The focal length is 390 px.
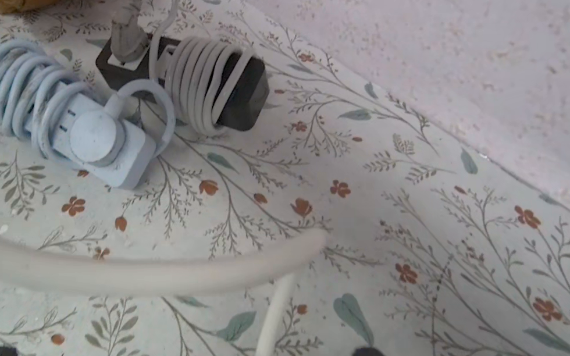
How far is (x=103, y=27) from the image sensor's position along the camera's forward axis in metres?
0.414

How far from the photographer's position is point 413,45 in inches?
17.59

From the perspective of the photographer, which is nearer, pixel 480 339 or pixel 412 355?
pixel 412 355

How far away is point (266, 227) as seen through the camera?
0.995ft

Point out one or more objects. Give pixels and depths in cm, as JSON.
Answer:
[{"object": "black strip", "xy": [235, 86], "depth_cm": 30.2}, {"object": "blue strip", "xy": [53, 109], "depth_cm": 25.0}]

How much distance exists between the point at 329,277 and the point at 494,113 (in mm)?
250

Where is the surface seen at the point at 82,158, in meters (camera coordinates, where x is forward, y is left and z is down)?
(0.242, 0.138, -0.012)

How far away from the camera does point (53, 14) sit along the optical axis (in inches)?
16.07

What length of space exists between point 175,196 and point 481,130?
31.5 centimetres

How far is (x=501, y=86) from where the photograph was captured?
1.388 ft

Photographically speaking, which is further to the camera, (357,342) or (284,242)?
(284,242)

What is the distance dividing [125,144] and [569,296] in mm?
325

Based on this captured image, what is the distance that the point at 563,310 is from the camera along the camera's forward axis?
0.326m

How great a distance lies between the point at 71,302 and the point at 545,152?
0.426m

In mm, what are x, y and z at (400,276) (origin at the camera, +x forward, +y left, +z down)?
(309, -75, 62)

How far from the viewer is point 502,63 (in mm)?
414

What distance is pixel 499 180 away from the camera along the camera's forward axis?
0.400 meters

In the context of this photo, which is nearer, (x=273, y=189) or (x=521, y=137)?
(x=273, y=189)
